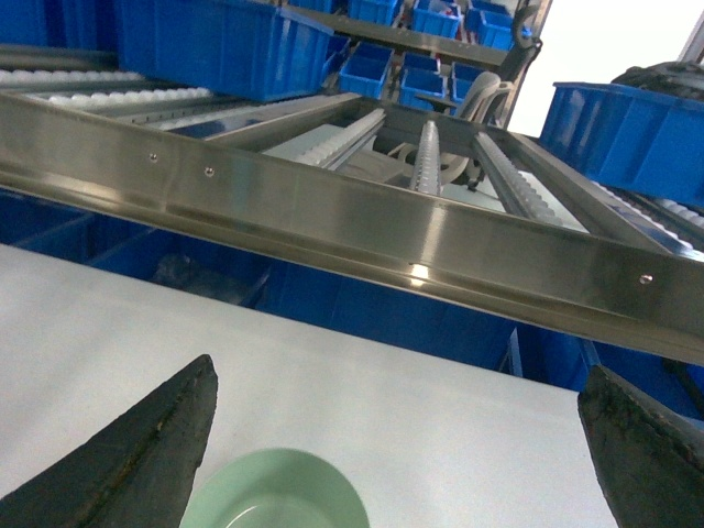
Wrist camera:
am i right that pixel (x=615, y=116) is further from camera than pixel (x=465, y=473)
yes
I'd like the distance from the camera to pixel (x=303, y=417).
The distance from the camera to pixel (x=303, y=417) is 0.403m.
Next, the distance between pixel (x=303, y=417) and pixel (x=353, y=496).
A straight line from pixel (x=303, y=417) to pixel (x=353, y=496) would be 0.110m long.
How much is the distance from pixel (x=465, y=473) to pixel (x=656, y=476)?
distance from pixel (x=465, y=473) to pixel (x=656, y=476) is roughly 0.340m
